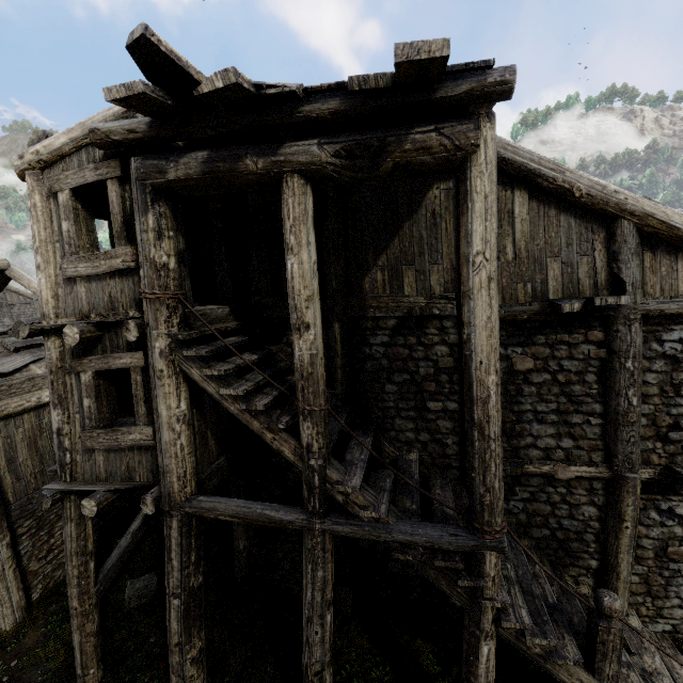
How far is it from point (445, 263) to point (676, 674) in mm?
7837

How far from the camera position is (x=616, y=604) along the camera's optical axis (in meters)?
4.29

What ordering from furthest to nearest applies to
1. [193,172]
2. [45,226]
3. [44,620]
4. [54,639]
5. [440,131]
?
[44,620] > [54,639] > [45,226] > [193,172] > [440,131]

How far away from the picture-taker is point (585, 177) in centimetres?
546

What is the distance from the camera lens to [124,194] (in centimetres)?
511

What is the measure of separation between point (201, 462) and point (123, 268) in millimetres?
3365

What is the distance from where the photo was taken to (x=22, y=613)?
8.03 m

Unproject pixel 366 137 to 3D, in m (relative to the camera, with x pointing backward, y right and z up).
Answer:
(-4.04, 0.30, 2.42)

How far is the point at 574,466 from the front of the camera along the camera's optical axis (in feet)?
20.1

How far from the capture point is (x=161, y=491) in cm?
539

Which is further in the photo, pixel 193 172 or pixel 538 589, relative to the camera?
pixel 538 589

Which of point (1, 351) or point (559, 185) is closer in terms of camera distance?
point (559, 185)

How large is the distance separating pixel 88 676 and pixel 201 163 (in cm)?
939

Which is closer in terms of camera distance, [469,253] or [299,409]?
[469,253]

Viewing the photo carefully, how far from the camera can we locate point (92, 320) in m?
5.29

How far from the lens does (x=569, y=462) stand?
614 cm

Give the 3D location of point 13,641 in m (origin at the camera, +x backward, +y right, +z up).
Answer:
(-7.69, -7.39, -6.76)

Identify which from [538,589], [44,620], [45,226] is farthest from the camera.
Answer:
[44,620]

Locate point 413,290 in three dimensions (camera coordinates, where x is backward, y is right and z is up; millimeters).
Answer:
(-6371, 1344, 946)

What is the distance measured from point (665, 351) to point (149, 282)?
8.22 meters

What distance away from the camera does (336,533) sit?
4.84m

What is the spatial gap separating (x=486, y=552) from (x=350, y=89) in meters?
5.77

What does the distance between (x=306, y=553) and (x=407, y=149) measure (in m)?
5.60
